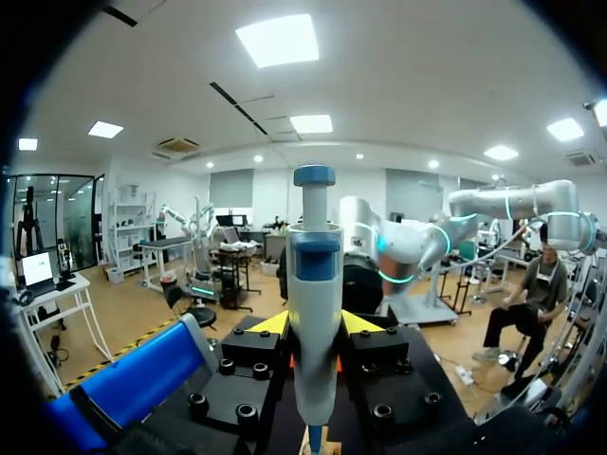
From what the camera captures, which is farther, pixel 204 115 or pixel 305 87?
pixel 204 115

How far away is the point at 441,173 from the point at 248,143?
513.5 cm

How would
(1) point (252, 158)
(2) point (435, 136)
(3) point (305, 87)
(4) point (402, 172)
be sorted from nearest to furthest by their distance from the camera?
(3) point (305, 87)
(2) point (435, 136)
(1) point (252, 158)
(4) point (402, 172)

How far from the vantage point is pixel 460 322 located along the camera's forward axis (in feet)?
5.904

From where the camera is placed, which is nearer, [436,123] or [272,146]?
[436,123]

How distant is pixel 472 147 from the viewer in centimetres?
261.0

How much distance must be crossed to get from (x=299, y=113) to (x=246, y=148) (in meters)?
1.644

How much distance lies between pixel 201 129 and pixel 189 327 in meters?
3.477

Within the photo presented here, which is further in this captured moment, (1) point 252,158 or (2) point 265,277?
(1) point 252,158

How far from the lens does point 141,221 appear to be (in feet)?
11.037

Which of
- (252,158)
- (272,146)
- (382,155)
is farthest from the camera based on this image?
(252,158)

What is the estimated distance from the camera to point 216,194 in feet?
18.769

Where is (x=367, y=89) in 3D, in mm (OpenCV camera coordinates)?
(610, -1663, 1760)

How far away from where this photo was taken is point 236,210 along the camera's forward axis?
5660 mm

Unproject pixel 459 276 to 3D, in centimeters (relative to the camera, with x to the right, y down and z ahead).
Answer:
(330.1, 88.6, 361.8)

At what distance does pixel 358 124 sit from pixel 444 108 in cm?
138.8

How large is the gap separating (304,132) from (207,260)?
8.360 ft

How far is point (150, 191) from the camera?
353.3cm

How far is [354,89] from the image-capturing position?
1.800 meters

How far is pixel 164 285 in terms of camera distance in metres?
2.185

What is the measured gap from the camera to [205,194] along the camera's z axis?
18.864ft

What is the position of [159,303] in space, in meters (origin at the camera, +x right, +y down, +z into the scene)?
(-2.095, 0.911, 2.049)

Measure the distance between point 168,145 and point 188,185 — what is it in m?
2.227
